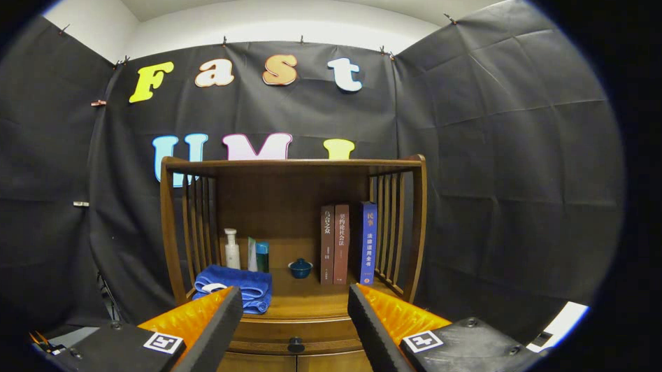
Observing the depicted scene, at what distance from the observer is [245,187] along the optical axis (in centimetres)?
73.1

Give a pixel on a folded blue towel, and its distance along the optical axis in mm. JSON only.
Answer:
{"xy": [249, 280], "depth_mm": 486}

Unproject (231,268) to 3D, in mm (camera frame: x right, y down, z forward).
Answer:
(-257, 254, 530)

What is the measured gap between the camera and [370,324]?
92mm

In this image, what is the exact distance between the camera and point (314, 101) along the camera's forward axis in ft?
3.743

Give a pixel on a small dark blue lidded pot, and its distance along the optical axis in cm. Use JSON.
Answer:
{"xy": [300, 268], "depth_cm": 64.0}

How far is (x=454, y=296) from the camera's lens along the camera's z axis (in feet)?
2.764

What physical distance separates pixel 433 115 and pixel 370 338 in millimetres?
1203

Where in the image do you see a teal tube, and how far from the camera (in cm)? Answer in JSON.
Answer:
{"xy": [261, 256], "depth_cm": 61.1}

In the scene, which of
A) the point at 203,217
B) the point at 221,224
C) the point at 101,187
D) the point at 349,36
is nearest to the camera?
the point at 203,217

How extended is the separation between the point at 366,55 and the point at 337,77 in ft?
1.106

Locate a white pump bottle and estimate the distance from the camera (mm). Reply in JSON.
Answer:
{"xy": [231, 250], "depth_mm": 598}

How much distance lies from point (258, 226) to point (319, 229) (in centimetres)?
20.7

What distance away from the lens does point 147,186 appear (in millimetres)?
899

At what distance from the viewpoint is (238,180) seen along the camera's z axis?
728mm

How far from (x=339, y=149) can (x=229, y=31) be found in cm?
117.3

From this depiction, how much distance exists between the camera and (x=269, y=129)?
1.079 metres

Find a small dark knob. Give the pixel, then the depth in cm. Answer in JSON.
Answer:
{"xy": [296, 345], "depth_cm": 38.3}

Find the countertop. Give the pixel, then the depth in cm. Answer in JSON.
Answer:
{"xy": [305, 301], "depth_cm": 50.0}

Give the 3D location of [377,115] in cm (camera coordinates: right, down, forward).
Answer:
(26.7, -44.7, 121.1)

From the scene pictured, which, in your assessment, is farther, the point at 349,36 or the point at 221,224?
the point at 349,36

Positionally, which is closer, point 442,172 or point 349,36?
point 442,172

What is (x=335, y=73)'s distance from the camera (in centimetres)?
117.6
